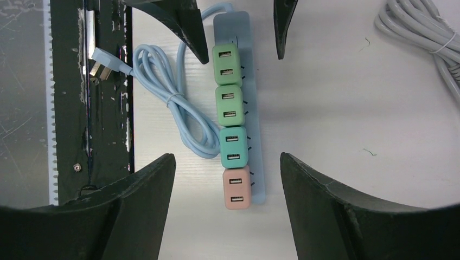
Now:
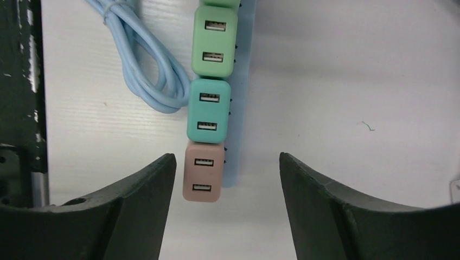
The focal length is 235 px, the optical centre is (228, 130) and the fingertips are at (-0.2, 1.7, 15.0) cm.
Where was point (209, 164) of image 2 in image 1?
[239, 182]
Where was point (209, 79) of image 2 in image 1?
[230, 127]
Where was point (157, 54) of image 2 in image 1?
[199, 121]
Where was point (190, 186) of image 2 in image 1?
[229, 198]
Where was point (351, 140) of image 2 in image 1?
[357, 164]
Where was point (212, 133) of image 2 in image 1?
[238, 161]
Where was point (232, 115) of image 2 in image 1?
[252, 149]
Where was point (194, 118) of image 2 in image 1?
[224, 153]
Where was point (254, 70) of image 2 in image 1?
[264, 119]
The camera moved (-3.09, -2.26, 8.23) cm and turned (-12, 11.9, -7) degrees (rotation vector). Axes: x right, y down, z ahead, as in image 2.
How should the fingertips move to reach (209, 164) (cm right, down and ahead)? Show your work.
In image 1: (239, 182)
Lens distortion: small
Without the rotation = (239, 182) rotated by (12, -11.9, 7) degrees = (187, 130)
Parallax in y = 130 - 164 = -34 px
Pixels from centre = 130 - 130 = 0 px
Depth = (focal length × move down - pixels from centre × move ahead) / parallax = (235 × (-2.26) - 0 × 8.23) / (-34) = (-531.1 - 0) / (-34) = -531.1 / (-34) = 15.6 cm
Right of the camera = (x - centre x) × depth / focal length = (209 - 228) × 15.6 / 235 = -1.3 cm
Down from the camera = (y - centre y) × depth / focal length = (164 - 130) × 15.6 / 235 = 2.3 cm
Offset = (right, down, depth) - fingertips = (-1.3, 2.3, 15.6) - (-0.2, 1.7, 15.0) = (-1.1, 0.6, 0.6) cm
Between the fingers? yes
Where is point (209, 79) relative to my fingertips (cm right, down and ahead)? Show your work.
In image 1: (230, 127)
Lens distortion: small
Without the rotation = (230, 127) rotated by (12, -11.9, 7) degrees = (183, 73)
Parallax in x = 183 - 209 = -26 px
Pixels from centre = 183 - 228 = -45 px
Depth = (focal length × move right - pixels from centre × move ahead) / parallax = (235 × (-3.09) - (-45) × 8.23) / (-26) = (-726.15 - (-370.35)) / (-26) = -355.8 / (-26) = 13.7 cm
Right of the camera = (x - centre x) × depth / focal length = (209 - 228) × 13.7 / 235 = -1.1 cm
Down from the camera = (y - centre y) × depth / focal length = (79 - 130) × 13.7 / 235 = -3.0 cm
Offset = (right, down, depth) - fingertips = (-1.1, -3.0, 13.7) - (-0.2, 1.7, 15.0) = (-0.9, -4.7, -1.3) cm
Between the fingers? no
